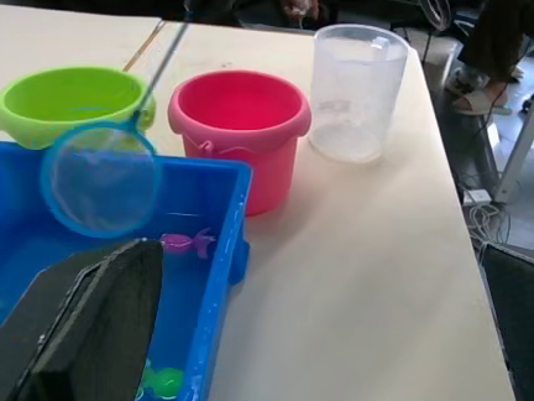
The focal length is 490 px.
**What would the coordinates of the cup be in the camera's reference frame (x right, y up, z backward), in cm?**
(4.9, 13.6, -43.3)

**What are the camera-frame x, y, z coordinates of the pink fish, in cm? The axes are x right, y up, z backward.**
(-9.7, -1.1, -35.0)

